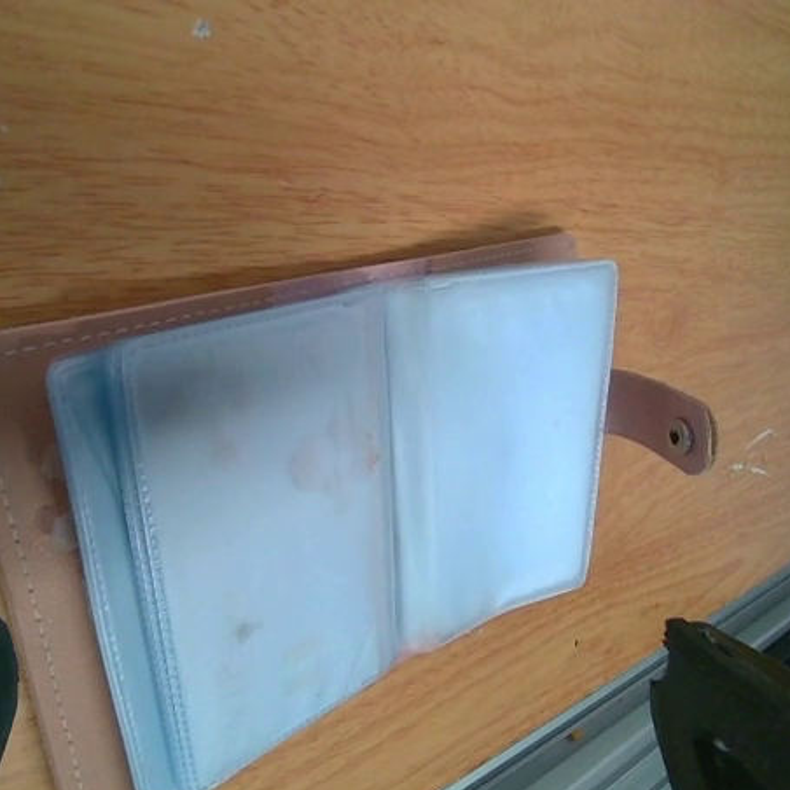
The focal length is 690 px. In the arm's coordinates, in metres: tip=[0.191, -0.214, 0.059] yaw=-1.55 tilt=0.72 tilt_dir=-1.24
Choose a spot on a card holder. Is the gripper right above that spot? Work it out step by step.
Card holder: at (334, 507)
Where the gripper would land: (197, 558)
Error right in the picture ≈ 0.031 m
Error up in the picture ≈ 0.002 m
Picture right, in the arm's axes = (cos(yaw), sin(yaw)) = (cos(-1.55), sin(-1.55)) = (0.021, -1.000)
Picture up, in the arm's axes = (-sin(yaw), cos(yaw)) = (1.000, 0.021)
Move = error right × picture right + error up × picture up = 0.031 × (0.021, -1.000) + 0.002 × (1.000, 0.021) = (0.003, -0.031) m
Target = tip + move = (0.191, -0.214) + (0.003, -0.031) = (0.194, -0.245) m
Distance to move = √(0.003² + (-0.031)²) = 0.031 m
Lined up (within 0.02 m)? 0.031 ≥ 0.02, so no
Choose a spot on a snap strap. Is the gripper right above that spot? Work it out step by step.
Snap strap: at (665, 422)
Where the gripper would land: (197, 558)
Error right in the picture ≈ 0.131 m
Error up in the picture ≈ 0.009 m
Picture right, in the arm's axes = (cos(yaw), sin(yaw)) = (cos(-1.55), sin(-1.55)) = (0.021, -1.000)
Picture up, in the arm's axes = (-sin(yaw), cos(yaw)) = (1.000, 0.021)
Move = error right × picture right + error up × picture up = 0.131 × (0.021, -1.000) + 0.009 × (1.000, 0.021) = (0.012, -0.131) m
Target = tip + move = (0.191, -0.214) + (0.012, -0.131) = (0.203, -0.345) m
Distance to move = √(0.012² + (-0.131)²) = 0.132 m
Lined up (within 0.02 m)? 0.132 ≥ 0.02, so no
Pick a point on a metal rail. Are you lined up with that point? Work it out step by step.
Metal rail: at (754, 596)
Where the gripper would land: (197, 558)
Error right in the picture ≈ 0.328 m
Error up in the picture ≈ -0.126 m
Picture right, in the arm's axes = (cos(yaw), sin(yaw)) = (cos(-1.55), sin(-1.55)) = (0.021, -1.000)
Picture up, in the arm's axes = (-sin(yaw), cos(yaw)) = (1.000, 0.021)
Move = error right × picture right + error up × picture up = 0.328 × (0.021, -1.000) + (-0.126) × (1.000, 0.021) = (-0.119, -0.331) m
Target = tip + move = (0.191, -0.214) + (-0.119, -0.331) = (0.072, -0.545) m
Distance to move = √((-0.119)² + (-0.331)²) = 0.352 m
Lined up (within 0.02 m)? 0.352 ≥ 0.02, so no
